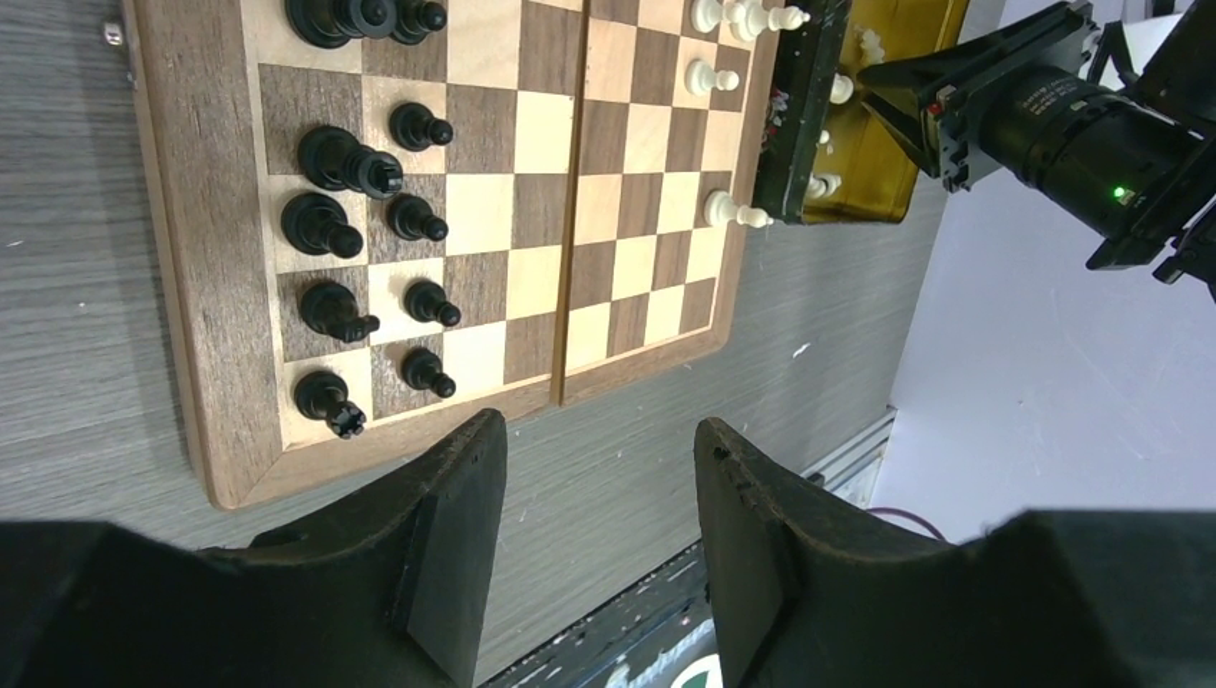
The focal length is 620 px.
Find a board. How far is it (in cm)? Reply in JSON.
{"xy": [238, 86], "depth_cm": 17.0}
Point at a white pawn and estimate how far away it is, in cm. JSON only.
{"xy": [703, 79], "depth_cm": 30.0}
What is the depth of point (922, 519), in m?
0.824
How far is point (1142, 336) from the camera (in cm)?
61.3
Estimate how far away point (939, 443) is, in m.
0.785
